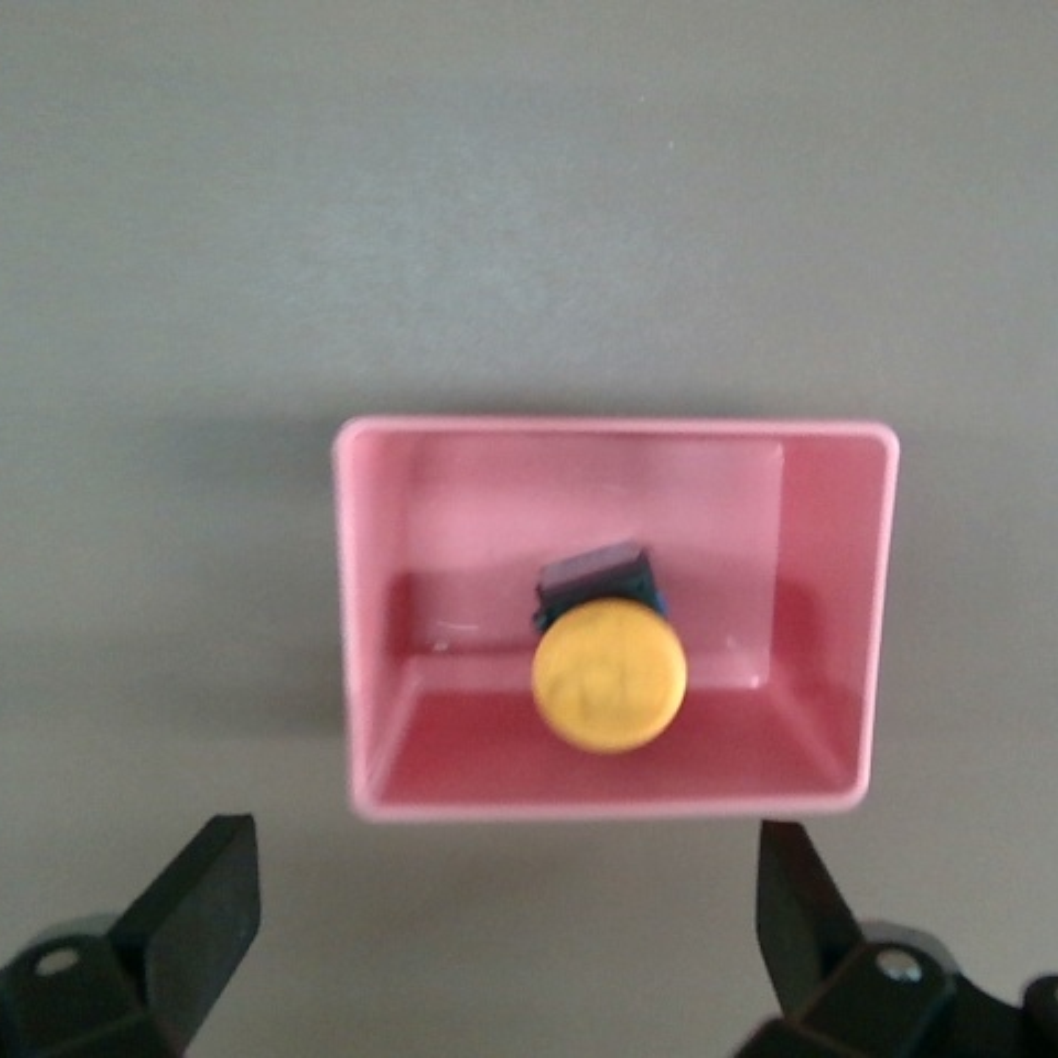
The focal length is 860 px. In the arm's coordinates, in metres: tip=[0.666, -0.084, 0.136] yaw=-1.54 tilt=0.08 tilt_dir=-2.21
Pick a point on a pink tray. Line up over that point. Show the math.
Pink tray: pixel (759, 519)
Where the gripper would land: (512, 641)
Error right in the image ~ 0.085 m
Error up in the image ~ 0.041 m
Image right, in the arm's axes = (cos(yaw), sin(yaw)) = (cos(-1.54), sin(-1.54)) = (0.031, -1.000)
Image up, in the arm's axes = (-sin(yaw), cos(yaw)) = (1.000, 0.031)
Move = error right * image right + error up * image up = 0.085 * (0.031, -1.000) + 0.041 * (1.000, 0.031) = (0.044, -0.084) m
Goal = tip + move = (0.666, -0.084) + (0.044, -0.084) = (0.710, -0.168) m
Length of the move = sqrt(0.044**2 + (-0.084)**2) = 0.095 m
Lined up to begin with (within 0.02 m)? 0.095 >= 0.02, so no
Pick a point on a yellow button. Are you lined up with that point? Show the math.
Yellow button: pixel (607, 666)
Where the gripper would land: (512, 641)
Error right in the image ~ 0.024 m
Error up in the image ~ 0.017 m, ignoring height (the point only appears below the landing spot because of the viewpoint)
Image right, in the arm's axes = (cos(yaw), sin(yaw)) = (cos(-1.54), sin(-1.54)) = (0.031, -1.000)
Image up, in the arm's axes = (-sin(yaw), cos(yaw)) = (1.000, 0.031)
Move = error right * image right + error up * image up = 0.024 * (0.031, -1.000) + 0.017 * (1.000, 0.031) = (0.018, -0.023) m
Goal = tip + move = (0.666, -0.084) + (0.018, -0.023) = (0.684, -0.107) m
Length of the move = sqrt(0.018**2 + (-0.023)**2) = 0.029 m
Lined up (within 0.02 m)? 0.029 >= 0.02, so no
